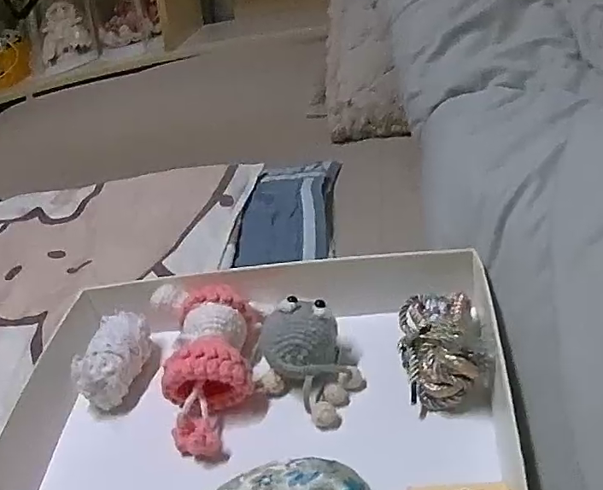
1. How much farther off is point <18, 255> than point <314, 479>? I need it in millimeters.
approx. 365 millimetres
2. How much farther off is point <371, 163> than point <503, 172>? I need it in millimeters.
approx. 286 millimetres
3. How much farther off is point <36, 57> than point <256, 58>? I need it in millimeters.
approx. 193 millimetres
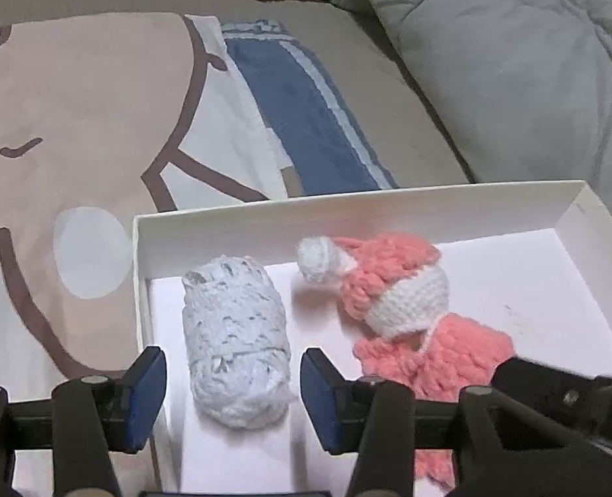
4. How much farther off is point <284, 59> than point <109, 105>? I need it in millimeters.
approx. 88 millimetres
